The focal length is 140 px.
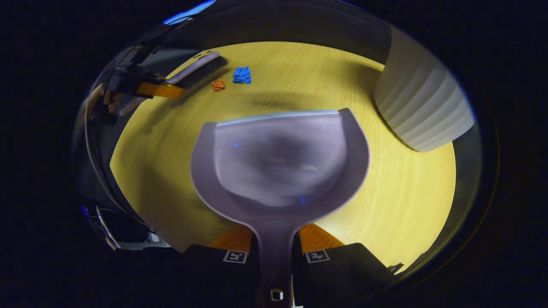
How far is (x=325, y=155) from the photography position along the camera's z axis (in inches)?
5.90

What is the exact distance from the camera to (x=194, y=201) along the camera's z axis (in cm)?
17.0

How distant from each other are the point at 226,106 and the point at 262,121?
10.0 cm

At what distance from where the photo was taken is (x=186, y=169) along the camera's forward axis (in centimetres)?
18.8

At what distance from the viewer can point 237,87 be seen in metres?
0.236

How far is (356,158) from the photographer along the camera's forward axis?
122 mm

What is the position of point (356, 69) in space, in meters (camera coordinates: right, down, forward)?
(0.211, -0.261, 0.238)

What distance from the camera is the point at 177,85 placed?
6.87 inches

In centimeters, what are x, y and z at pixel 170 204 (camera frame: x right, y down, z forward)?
(-17.8, 9.1, 17.1)

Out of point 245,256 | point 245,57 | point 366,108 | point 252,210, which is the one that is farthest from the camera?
point 245,57

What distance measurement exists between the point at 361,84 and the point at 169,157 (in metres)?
0.423

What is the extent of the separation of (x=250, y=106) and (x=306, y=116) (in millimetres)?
103

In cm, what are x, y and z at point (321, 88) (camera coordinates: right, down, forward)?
(8.6, -14.6, 21.6)

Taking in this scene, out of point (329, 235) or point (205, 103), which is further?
point (205, 103)

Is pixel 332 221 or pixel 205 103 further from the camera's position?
pixel 205 103

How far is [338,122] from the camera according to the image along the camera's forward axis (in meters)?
0.158

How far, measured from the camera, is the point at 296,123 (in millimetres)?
165

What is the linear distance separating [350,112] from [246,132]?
13.4cm

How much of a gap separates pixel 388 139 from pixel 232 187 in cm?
25.0

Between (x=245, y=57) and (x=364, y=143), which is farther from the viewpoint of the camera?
(x=245, y=57)

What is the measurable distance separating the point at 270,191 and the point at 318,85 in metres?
0.226

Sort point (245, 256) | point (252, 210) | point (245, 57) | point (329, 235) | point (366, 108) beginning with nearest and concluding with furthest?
point (245, 256), point (329, 235), point (252, 210), point (366, 108), point (245, 57)

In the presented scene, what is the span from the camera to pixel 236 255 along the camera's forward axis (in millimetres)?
61
